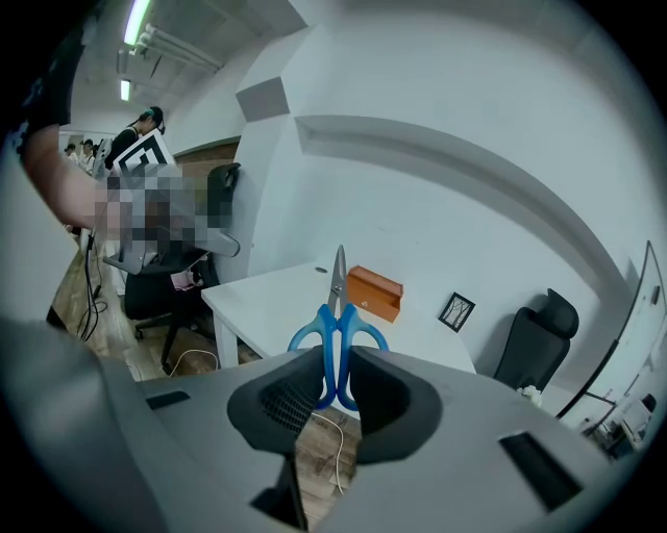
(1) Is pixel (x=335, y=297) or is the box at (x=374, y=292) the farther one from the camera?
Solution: the box at (x=374, y=292)
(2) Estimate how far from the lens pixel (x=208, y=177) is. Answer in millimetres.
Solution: roughly 837 millimetres
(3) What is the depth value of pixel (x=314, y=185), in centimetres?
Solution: roughly 87.5 centimetres
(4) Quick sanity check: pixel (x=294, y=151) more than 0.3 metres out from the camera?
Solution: yes
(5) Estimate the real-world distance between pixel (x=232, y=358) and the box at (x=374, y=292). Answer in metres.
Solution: roughly 0.647 metres
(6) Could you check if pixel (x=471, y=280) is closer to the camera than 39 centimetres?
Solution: no
